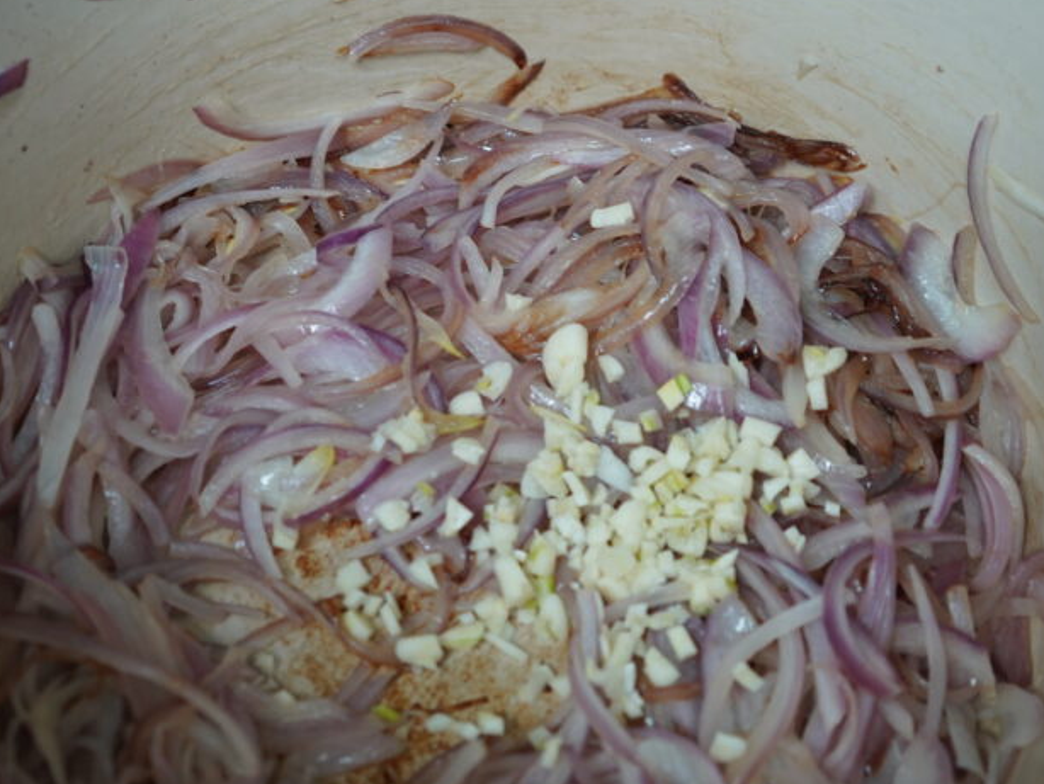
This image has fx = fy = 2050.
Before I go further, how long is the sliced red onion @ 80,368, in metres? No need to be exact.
0.05 m.

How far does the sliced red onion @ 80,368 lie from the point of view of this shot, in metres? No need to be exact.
0.36 m.

